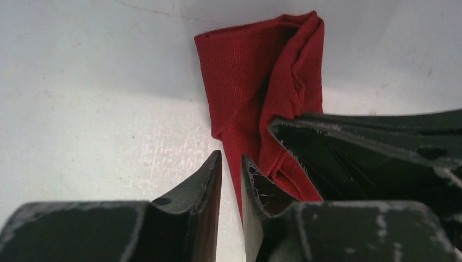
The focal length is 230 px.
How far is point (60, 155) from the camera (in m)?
0.162
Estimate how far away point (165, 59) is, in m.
0.155
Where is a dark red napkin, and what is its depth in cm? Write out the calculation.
Location: (260, 57)
Edges: (211, 125), (321, 105)
Size in the image = √((321 − 211)² + (125 − 105)²) = 112 px
True size ≈ 8.4 cm
Distance from the camera = focal length × true size / size in the image = 230 × 8.4 / 112 = 17.2 cm
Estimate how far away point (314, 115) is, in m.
0.139
